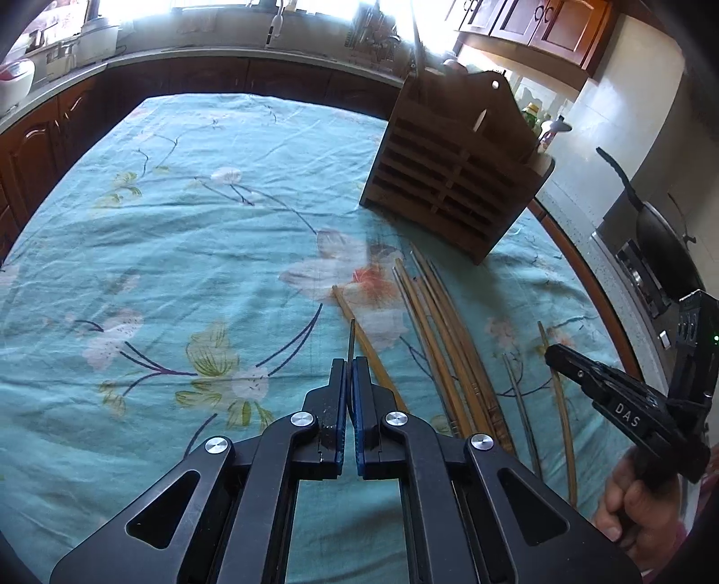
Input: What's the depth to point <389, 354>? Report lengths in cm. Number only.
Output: 16.9
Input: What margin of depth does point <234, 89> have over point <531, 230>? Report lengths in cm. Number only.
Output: 46.2
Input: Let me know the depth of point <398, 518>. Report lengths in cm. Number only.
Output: 10.7
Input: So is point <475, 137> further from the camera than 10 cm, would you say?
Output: Yes
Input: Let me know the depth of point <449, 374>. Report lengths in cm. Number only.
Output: 17.2
